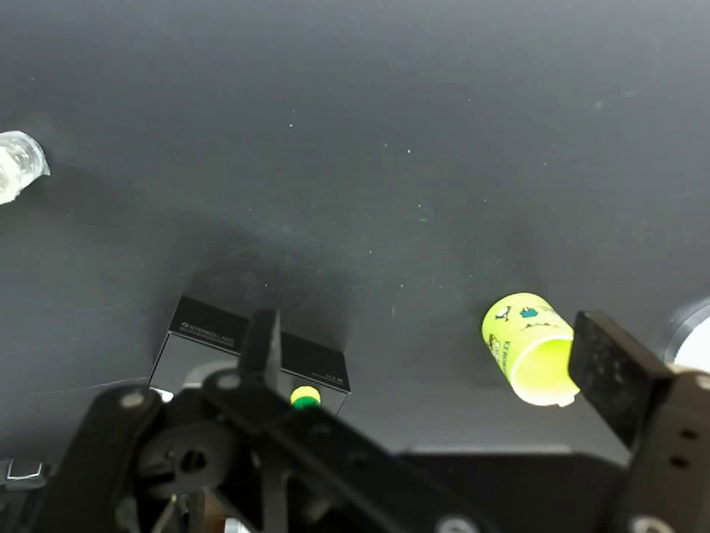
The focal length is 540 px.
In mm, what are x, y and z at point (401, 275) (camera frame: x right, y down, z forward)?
(52, 10, 609)

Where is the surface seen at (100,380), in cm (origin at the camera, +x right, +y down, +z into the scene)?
(-29.8, 13.4, 62.0)

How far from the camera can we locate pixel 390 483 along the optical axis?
7.9 centimetres

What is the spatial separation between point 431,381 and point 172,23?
485 mm

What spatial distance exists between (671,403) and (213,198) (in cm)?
49.5

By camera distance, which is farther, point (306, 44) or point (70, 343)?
point (70, 343)

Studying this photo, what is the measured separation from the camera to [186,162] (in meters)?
0.531

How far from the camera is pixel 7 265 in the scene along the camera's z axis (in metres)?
0.549

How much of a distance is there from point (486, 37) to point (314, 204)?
228mm

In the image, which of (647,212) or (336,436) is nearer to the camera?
(336,436)

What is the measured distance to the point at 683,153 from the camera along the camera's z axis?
1.933ft

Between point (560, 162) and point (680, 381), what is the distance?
496mm

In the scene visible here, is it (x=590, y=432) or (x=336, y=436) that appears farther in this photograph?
(x=590, y=432)

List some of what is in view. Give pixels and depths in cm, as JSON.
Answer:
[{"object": "mug", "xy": [527, 348], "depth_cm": 55.0}]

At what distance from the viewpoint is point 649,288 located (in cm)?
65.5

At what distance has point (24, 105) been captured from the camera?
49.9cm

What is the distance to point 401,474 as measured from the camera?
0.265 feet

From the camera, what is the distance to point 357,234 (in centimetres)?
58.2
